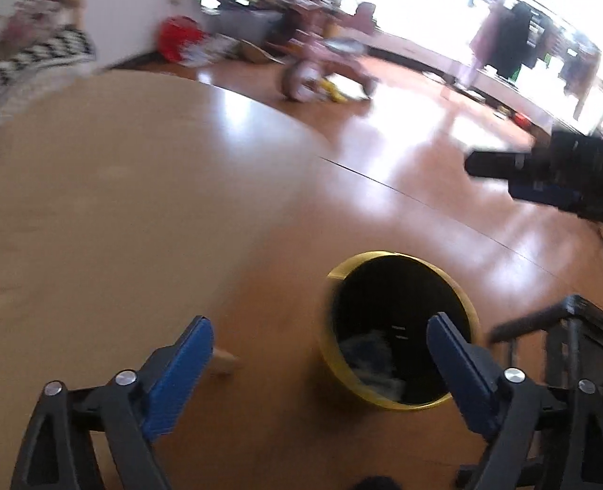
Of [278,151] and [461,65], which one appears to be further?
[461,65]

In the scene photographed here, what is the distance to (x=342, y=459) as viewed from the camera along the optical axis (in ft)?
1.44

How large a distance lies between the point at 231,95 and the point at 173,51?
194.5 cm

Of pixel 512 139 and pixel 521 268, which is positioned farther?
pixel 512 139

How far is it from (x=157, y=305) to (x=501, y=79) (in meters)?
2.65

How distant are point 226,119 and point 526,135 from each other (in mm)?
3009

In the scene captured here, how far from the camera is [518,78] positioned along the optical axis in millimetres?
1515

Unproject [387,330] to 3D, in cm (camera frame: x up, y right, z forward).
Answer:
(-17.2, 17.1, 54.8)

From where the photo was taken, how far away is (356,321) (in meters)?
0.54

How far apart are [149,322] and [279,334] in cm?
48.1

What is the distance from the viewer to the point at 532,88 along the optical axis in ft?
6.34

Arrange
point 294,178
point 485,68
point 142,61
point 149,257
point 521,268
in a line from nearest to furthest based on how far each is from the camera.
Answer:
point 149,257 → point 294,178 → point 521,268 → point 142,61 → point 485,68

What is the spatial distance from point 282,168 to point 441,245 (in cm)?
76.0

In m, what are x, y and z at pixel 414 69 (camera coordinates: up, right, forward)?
(1.852, 1.167, 2.477)

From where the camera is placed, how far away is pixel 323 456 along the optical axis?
0.44 metres

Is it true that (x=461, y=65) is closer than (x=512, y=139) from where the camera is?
No

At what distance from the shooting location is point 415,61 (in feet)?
7.89

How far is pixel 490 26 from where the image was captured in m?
1.34

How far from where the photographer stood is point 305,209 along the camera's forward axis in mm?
847

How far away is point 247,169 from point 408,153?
1.14 m

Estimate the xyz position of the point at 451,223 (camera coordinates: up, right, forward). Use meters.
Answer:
(0.074, 0.523, 0.918)

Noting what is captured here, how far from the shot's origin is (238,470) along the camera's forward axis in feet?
1.31

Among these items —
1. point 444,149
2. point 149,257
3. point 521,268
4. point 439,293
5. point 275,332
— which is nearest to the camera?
point 149,257
